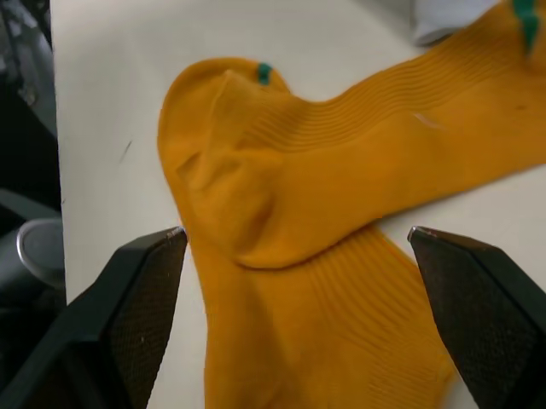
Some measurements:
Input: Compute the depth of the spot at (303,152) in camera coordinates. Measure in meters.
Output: ~0.159 m
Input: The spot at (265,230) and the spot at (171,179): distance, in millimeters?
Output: ~60 mm
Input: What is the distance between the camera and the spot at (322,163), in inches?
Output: ~6.0 in
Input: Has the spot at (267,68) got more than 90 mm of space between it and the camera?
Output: yep
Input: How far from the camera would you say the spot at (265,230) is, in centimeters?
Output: ~14.1 cm
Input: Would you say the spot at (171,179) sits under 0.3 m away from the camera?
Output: yep
